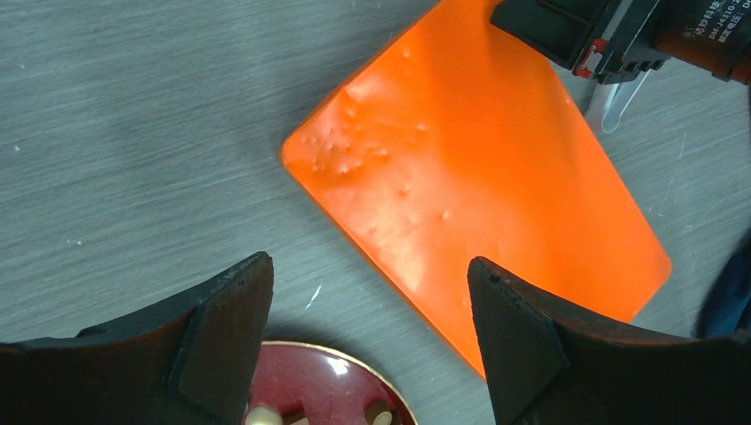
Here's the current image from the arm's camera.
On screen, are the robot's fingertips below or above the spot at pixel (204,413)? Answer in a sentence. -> In the image, the robot's fingertips are above the spot at pixel (204,413).
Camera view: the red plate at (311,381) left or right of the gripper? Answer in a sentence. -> To center on the red plate at (311,381), the arm must translate left.
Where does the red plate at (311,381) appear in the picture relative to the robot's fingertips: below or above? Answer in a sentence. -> In the picture, the red plate at (311,381) is below the robot's fingertips.
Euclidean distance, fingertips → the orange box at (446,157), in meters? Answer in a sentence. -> Right now, the orange box at (446,157) is 0.143 meters from the gripper tips.
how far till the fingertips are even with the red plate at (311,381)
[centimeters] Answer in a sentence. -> Moving straight along its axis, the tool tip reaches the level of the red plate at (311,381) after 2.0 centimeters.
